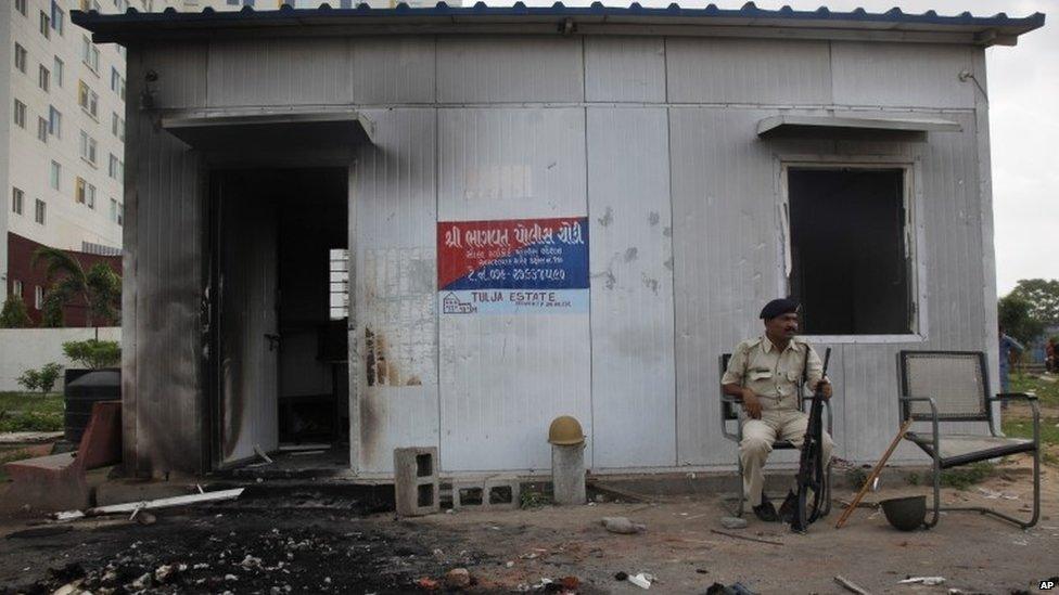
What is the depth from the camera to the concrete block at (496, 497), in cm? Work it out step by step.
Edges: (482, 493), (520, 493)
Physical size across the line of sight: about 30.5 cm
Size in the image = 520 - 482 = 38 px
Focal length: about 780 px
Distance = focal length * physical size / size in the image = 780 * 30.5 / 38 = 626.1 cm
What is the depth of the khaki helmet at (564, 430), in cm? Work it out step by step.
Edges: (548, 435), (585, 435)
Physical size across the line of sight: about 29.9 cm
Size in the image = 585 - 548 = 37 px
Distance = focal length * physical size / size in the image = 780 * 29.9 / 37 = 630.3 cm
